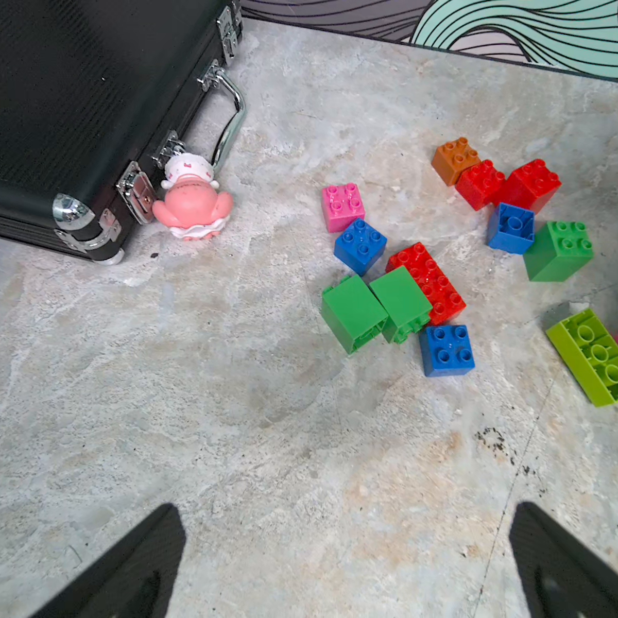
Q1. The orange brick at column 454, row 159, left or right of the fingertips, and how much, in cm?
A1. right by 10.1 centimetres

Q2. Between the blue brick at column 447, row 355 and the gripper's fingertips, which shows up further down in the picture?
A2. the gripper's fingertips

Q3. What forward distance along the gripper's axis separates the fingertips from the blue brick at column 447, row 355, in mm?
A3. roughly 147 millimetres

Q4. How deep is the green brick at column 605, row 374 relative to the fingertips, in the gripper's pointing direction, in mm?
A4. roughly 147 millimetres

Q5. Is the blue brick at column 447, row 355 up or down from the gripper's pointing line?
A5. down

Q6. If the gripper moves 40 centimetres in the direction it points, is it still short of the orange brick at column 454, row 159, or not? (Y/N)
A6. N

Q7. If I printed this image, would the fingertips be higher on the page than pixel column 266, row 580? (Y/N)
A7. Y

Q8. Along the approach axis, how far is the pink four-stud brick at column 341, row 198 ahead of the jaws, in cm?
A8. roughly 24.6 centimetres

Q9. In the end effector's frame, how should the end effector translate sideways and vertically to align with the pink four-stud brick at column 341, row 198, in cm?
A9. left by 0.5 centimetres and up by 3.7 centimetres

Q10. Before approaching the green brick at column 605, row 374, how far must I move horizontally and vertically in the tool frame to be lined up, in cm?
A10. right by 19.1 centimetres and down by 6.4 centimetres

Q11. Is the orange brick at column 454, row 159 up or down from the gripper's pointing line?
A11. up

